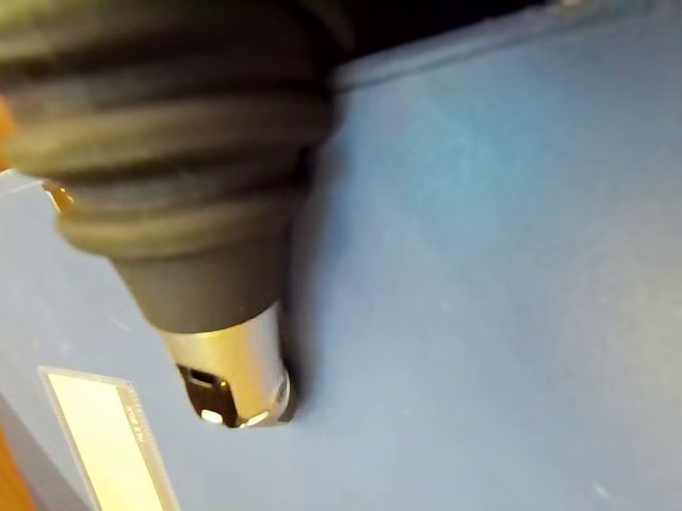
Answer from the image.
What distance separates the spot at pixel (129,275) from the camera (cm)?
Relative to the camera, the spot at pixel (129,275) sits at a depth of 8.3 centimeters.
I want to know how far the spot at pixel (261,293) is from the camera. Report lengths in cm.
Seen from the camera, the spot at pixel (261,293) lies at a depth of 9.0 centimeters.
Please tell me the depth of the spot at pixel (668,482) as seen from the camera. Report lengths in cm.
The spot at pixel (668,482) lies at roughly 12.9 centimeters from the camera.
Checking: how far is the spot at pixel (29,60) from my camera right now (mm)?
The spot at pixel (29,60) lies at roughly 70 millimeters from the camera.
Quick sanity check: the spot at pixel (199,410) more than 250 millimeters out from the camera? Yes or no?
no
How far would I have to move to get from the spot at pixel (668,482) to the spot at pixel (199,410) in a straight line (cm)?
The estimated distance from the spot at pixel (199,410) to the spot at pixel (668,482) is 19.3 centimeters.
